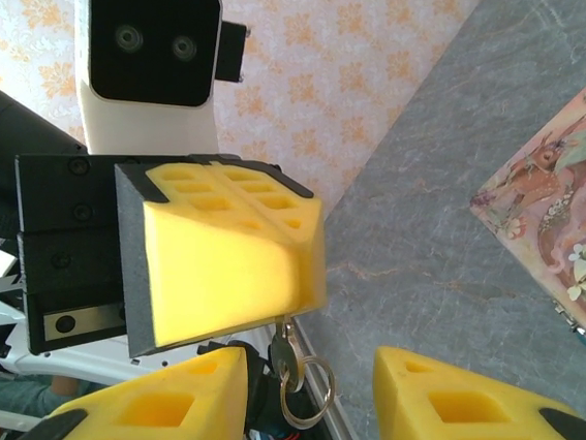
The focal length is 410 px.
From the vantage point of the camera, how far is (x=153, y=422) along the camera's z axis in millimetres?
75

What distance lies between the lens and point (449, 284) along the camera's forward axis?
0.420 meters

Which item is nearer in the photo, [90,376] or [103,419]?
[103,419]

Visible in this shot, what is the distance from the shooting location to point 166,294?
0.092 metres

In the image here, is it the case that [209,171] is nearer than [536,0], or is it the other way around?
[209,171]

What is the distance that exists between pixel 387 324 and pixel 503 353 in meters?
0.149

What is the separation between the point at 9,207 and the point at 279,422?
393 mm

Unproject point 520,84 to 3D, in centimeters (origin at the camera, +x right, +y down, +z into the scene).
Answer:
(28.2, -16.9, 48.4)

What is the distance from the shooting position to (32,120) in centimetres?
19.2

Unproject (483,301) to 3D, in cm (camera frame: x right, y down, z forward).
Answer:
(18.1, 7.7, 37.7)

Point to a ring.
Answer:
[312,390]

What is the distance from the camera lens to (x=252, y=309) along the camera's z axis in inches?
3.37

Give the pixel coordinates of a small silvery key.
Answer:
[285,354]

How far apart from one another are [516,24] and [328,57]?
29.3 cm

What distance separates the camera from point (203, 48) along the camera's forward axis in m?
0.146

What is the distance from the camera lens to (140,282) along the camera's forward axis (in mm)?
103

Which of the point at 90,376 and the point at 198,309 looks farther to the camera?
the point at 90,376

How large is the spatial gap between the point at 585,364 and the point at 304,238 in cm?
30.1

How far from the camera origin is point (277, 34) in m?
0.662

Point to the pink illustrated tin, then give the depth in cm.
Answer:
(574, 228), 24.9 cm
